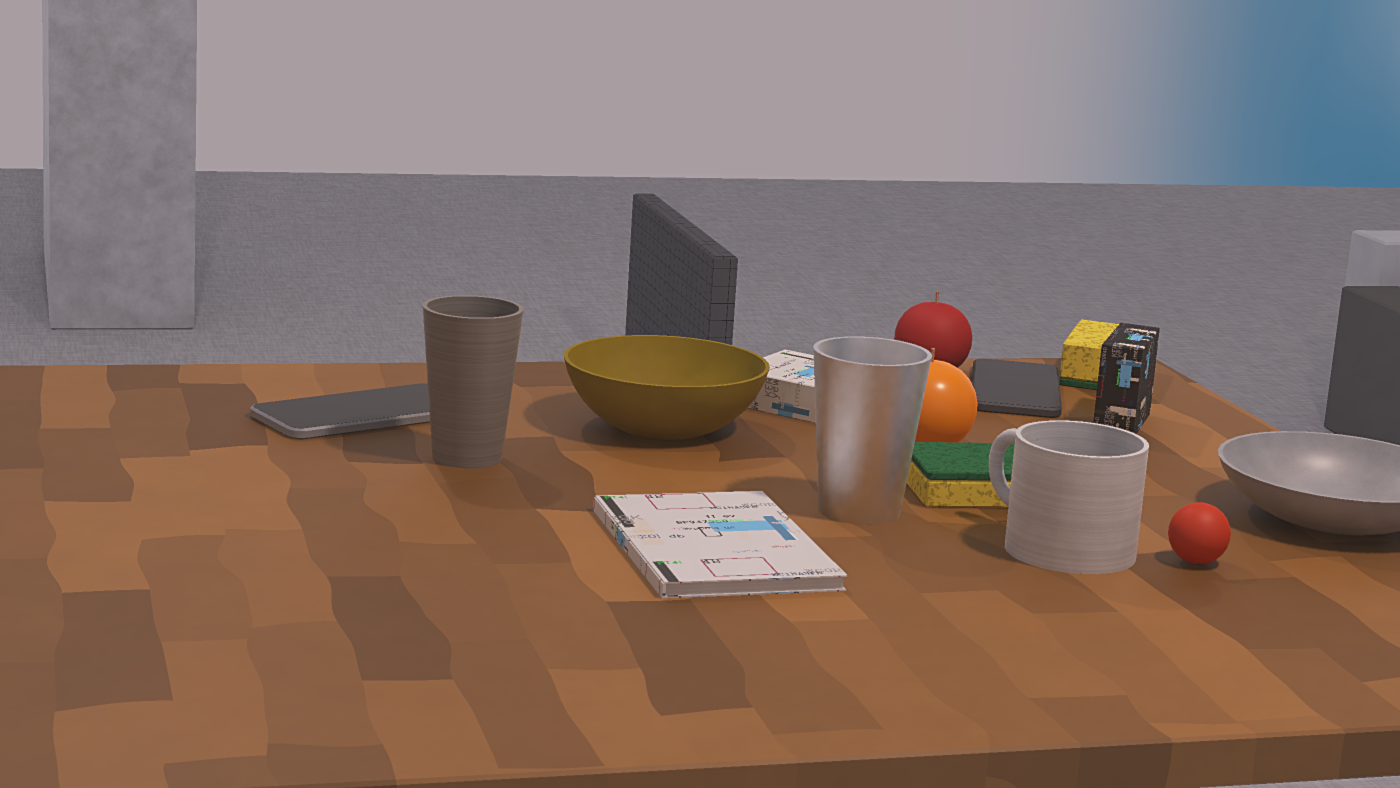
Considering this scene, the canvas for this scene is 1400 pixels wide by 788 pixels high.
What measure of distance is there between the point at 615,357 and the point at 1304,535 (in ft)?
1.744

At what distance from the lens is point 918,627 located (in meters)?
1.441

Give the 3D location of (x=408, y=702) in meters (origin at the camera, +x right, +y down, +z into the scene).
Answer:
(-0.153, 0.162, 1.282)

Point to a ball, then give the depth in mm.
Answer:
(1199, 533), 1567 mm

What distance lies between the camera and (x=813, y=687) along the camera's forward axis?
1338 millimetres

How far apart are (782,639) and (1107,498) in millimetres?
261

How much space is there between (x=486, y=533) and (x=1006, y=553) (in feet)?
1.101

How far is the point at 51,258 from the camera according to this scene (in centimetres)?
450.7

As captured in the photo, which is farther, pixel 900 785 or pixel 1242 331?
pixel 1242 331

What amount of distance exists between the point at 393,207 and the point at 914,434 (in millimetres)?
4379

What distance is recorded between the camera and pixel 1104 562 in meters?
1.556

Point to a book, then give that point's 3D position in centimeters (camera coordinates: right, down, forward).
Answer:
(717, 544), at (1.1, 9.4, 153.4)

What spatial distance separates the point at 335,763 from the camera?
47.32 inches

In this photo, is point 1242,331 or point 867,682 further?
point 1242,331

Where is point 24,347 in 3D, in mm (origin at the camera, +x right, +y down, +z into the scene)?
(-1216, -84, 4410)

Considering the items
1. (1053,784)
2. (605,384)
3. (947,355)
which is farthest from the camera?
(947,355)

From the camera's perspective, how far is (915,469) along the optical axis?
5.557 ft

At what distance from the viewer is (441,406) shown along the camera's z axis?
66.22 inches

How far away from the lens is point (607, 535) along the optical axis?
5.149 ft
